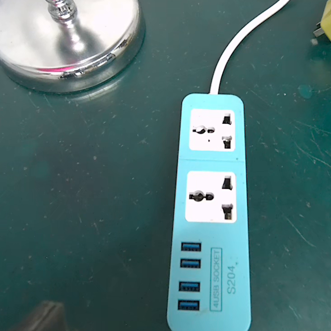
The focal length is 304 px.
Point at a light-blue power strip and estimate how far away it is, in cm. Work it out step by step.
Position in the image: (210, 215)
Endpoints: (174, 214), (247, 216)
Apparent span = √((247 - 174)² + (216 - 214)²) = 73 px
True span ≈ 4.7 cm
Depth = focal length × true span / apparent span = 304 × 4.7 / 73 = 19.6 cm
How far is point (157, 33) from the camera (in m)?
0.305
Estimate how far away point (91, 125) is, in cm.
26.0
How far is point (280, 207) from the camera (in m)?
0.230
